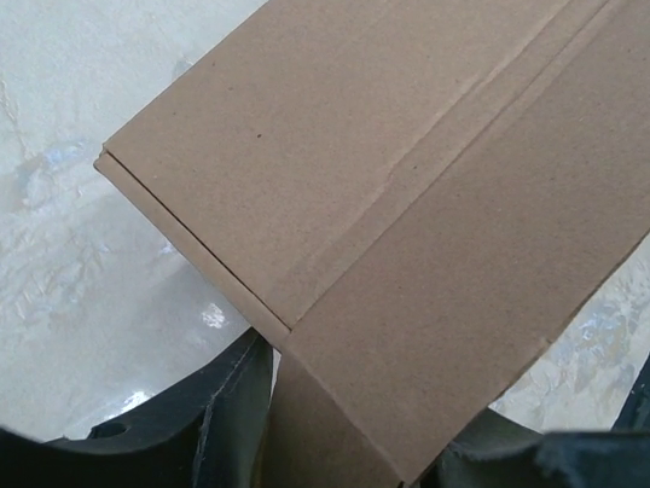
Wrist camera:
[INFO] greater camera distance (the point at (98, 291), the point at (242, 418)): point at (98, 291)
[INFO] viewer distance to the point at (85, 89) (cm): 27.4
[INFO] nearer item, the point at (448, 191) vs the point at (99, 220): point at (448, 191)
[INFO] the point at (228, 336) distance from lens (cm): 25.1
